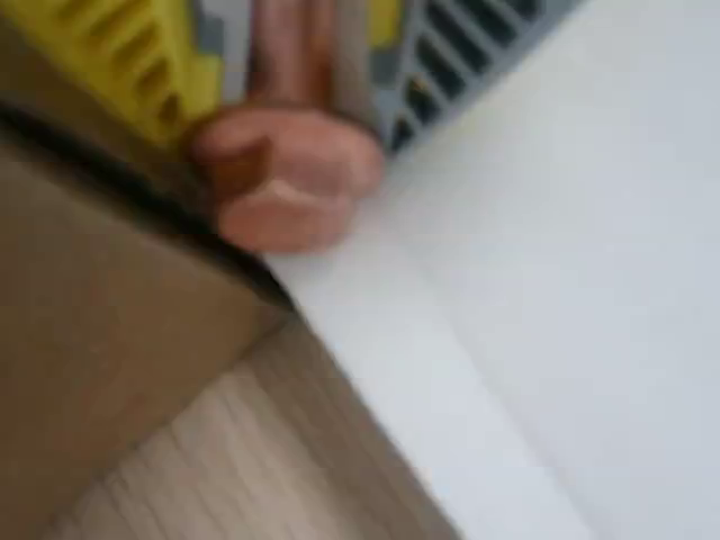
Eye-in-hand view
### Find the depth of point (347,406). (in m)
Depth: 0.124 m.

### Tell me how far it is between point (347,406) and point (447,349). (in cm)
It's about 3.6 cm.

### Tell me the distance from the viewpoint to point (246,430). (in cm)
It's about 11.8 cm away.

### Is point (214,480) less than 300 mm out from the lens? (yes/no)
Yes

